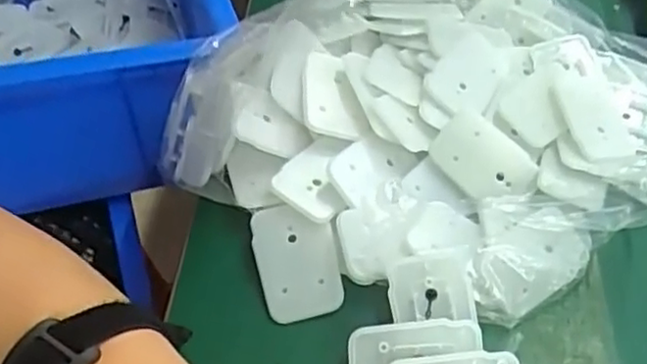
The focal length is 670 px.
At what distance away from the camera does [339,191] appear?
0.388 metres

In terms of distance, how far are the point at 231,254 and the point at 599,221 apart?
0.700 feet

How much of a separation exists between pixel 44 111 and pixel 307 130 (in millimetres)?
198

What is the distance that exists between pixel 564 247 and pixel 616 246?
50 mm

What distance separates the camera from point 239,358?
1.192ft

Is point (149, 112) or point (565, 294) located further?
point (149, 112)

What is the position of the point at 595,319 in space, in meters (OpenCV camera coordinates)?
(0.155, 0.078, 0.358)

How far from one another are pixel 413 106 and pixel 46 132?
0.882ft

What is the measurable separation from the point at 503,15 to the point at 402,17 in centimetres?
7.5

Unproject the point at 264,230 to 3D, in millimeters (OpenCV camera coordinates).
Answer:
(-32, 28, 390)

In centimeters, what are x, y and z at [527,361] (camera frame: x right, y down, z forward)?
(11.1, 9.7, 34.4)

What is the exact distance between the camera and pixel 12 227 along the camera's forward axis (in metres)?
0.346

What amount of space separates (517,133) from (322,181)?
127 mm

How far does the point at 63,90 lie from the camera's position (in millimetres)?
485

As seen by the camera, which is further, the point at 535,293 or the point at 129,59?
the point at 129,59

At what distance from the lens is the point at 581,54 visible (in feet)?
1.461

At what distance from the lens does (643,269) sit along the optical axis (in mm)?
379

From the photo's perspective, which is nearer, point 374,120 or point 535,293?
point 535,293

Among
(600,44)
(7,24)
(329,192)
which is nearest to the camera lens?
(329,192)

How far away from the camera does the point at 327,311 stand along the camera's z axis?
14.53 inches

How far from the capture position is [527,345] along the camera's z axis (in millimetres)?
350

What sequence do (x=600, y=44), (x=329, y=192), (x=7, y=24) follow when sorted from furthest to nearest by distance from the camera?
(x=7, y=24) > (x=600, y=44) > (x=329, y=192)

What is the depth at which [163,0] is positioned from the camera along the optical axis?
25.96 inches
